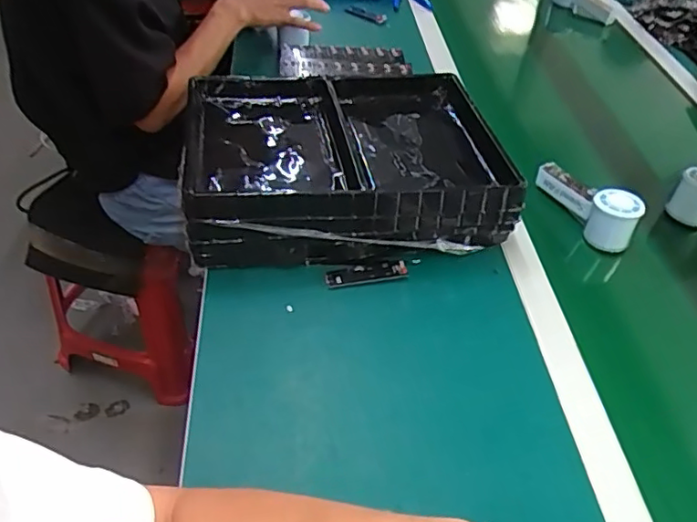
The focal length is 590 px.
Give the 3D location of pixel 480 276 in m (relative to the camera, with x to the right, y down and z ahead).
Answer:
(0.154, 0.019, 0.694)

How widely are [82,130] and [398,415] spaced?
73.0 cm

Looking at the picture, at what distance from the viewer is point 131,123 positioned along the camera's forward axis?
0.93 metres

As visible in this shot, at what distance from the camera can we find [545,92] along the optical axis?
1.54 metres

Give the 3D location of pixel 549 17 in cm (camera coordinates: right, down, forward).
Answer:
(43.9, -53.0, 129.3)

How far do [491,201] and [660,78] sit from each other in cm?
91.7

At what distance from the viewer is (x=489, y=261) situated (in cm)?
70.6

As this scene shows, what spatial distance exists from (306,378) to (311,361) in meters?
0.02

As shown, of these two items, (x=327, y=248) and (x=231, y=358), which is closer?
(x=231, y=358)

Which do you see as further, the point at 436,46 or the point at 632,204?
the point at 436,46

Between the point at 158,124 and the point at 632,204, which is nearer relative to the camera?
the point at 632,204

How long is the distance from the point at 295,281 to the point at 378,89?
33.8cm

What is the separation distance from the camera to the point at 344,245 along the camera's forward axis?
0.67 metres

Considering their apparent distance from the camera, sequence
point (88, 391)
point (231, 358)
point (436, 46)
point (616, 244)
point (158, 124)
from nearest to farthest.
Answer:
1. point (231, 358)
2. point (616, 244)
3. point (158, 124)
4. point (436, 46)
5. point (88, 391)

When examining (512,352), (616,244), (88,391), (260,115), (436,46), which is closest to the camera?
(512,352)

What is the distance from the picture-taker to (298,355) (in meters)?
0.59

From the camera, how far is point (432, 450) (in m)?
0.55

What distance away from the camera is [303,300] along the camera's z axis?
638mm

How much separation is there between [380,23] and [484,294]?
731mm

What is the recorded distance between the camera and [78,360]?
1390 millimetres

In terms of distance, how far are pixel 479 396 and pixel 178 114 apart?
608 mm

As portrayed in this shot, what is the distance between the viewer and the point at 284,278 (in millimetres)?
663

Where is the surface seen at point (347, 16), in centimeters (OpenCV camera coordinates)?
(-0.3, -49.4, 120.0)
